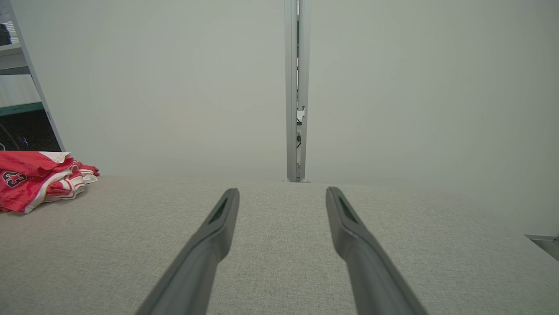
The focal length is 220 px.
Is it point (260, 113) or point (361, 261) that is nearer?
point (361, 261)

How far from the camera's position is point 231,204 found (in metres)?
0.092

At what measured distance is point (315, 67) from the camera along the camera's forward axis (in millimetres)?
652

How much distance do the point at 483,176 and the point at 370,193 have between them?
20.44 inches

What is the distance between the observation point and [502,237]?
0.316 metres

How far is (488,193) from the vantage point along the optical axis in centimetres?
69.0

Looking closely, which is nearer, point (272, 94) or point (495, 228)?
point (495, 228)

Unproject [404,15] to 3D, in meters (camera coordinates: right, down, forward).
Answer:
(0.336, -0.382, 0.563)

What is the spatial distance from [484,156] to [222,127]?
2.773ft

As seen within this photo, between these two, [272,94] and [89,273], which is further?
[272,94]

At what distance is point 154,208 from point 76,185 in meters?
0.201

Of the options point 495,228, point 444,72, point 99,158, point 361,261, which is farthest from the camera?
point 99,158

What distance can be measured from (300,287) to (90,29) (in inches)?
38.60

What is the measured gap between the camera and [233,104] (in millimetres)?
723

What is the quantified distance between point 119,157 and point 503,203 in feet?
4.637

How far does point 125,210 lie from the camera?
37.5 centimetres

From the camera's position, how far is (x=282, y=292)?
0.228 meters

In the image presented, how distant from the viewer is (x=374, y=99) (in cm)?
65.3

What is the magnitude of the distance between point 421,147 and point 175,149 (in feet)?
2.799

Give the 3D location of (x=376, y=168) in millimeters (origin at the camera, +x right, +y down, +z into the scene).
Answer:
(330, 34, 730)

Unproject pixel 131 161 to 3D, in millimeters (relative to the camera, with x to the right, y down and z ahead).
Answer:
(-596, 14, 867)

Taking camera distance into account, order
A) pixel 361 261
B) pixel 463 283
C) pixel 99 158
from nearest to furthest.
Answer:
pixel 361 261 → pixel 463 283 → pixel 99 158

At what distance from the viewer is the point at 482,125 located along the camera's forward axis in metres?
0.620
